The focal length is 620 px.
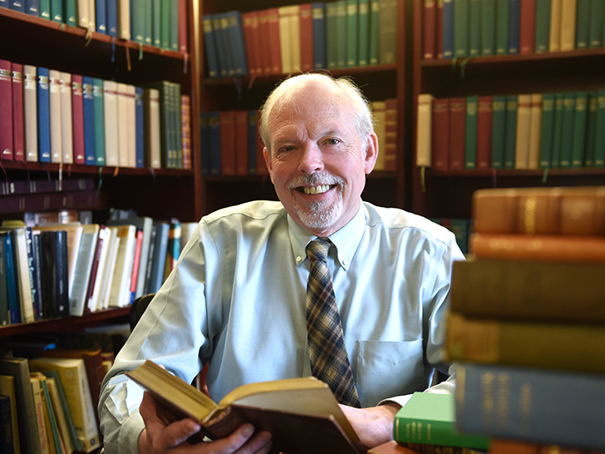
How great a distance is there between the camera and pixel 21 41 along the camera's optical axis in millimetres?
2213

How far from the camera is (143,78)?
2.66m

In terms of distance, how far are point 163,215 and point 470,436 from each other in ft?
6.69

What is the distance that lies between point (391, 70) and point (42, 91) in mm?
1382

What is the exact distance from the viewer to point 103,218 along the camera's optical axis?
2689 mm

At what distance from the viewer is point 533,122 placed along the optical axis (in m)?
2.34

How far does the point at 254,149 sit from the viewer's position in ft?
9.17

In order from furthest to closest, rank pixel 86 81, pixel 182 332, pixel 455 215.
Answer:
pixel 455 215 > pixel 86 81 > pixel 182 332

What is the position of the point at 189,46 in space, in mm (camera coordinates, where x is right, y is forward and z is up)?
(-462, 2556, 740)

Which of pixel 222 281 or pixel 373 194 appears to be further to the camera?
pixel 373 194

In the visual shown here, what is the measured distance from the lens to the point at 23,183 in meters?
2.20

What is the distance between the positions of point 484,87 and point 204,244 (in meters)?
1.76

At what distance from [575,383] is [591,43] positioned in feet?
6.85

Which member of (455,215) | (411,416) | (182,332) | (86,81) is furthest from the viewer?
(455,215)

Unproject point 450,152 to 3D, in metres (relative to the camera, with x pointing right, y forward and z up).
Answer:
(0.60, 2.48, 0.30)

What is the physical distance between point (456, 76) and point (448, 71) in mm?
103

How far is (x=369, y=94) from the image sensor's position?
114 inches

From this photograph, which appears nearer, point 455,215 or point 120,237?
point 120,237

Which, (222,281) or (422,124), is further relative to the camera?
(422,124)

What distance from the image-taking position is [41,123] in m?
2.06

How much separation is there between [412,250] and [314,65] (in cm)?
143

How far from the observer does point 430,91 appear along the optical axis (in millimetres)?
2601

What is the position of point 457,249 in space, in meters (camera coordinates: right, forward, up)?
(0.38, 1.50, -0.06)
